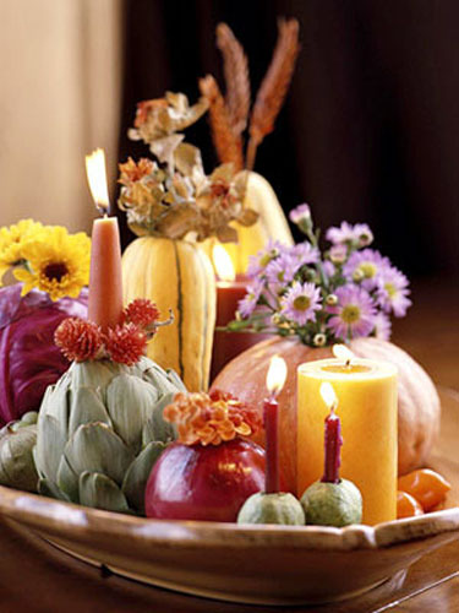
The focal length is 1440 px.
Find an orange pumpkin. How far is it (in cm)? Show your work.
Pixel: (295, 354)
Edge pixels: (219, 374), (437, 413)
Span in pixels = √((437 - 219)² + (413 - 374)²) = 221 px
Real span ≈ 18.9 cm
Depth = focal length · real span / span in pixels = 1440 · 18.9 / 221 = 123.1 cm
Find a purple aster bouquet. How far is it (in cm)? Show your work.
Pixel: (322, 287)
Edge pixels: (247, 291), (408, 283)
Span in pixels = √((408 - 247)² + (291 - 283)²) = 161 px
Real span ≈ 14.1 cm
Depth = focal length · real span / span in pixels = 1440 · 14.1 / 161 = 126.1 cm
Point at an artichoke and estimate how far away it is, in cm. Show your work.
Pixel: (104, 433)
Edge pixels: (66, 500), (146, 358)
Span in pixels = √((146 - 66)² + (500 - 358)²) = 163 px
Real span ≈ 11.2 cm
Depth = focal length · real span / span in pixels = 1440 · 11.2 / 163 = 98.9 cm
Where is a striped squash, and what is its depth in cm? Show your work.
Pixel: (179, 294)
Edge pixels: (154, 237), (203, 389)
Span in pixels = √((203 - 154)² + (389 - 237)²) = 160 px
Real span ≈ 15.0 cm
Depth = focal length · real span / span in pixels = 1440 · 15.0 / 160 = 135.0 cm
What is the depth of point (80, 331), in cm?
99.9
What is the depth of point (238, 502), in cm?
93.9
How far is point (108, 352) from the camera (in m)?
1.008
